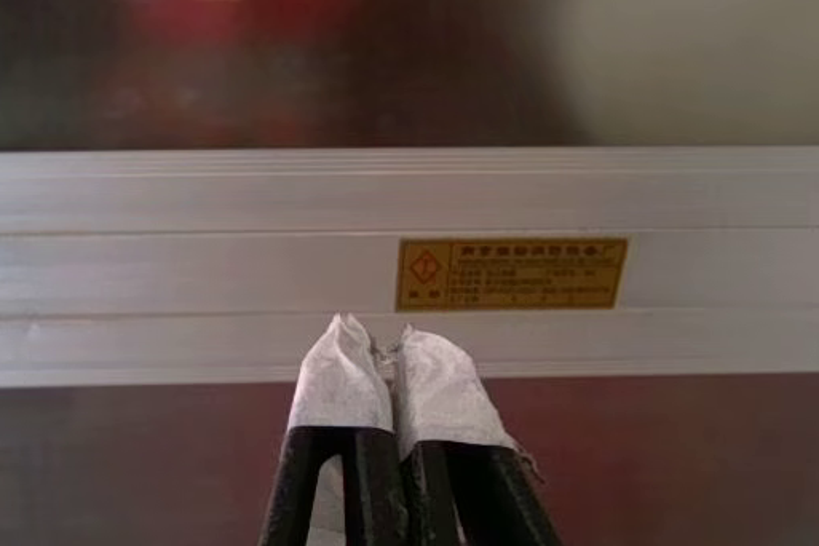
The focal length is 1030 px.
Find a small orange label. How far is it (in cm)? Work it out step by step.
Pixel: (511, 273)
Edges: (396, 274), (623, 274)
Span in pixels = 623 - 396 = 227 px
Physical span ≈ 8.7 cm
Distance from the camera = focal length × physical span / span in pixels = 1030 × 8.7 / 227 = 39.5 cm
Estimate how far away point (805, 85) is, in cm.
35.8
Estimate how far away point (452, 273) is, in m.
0.391
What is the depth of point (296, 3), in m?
0.338
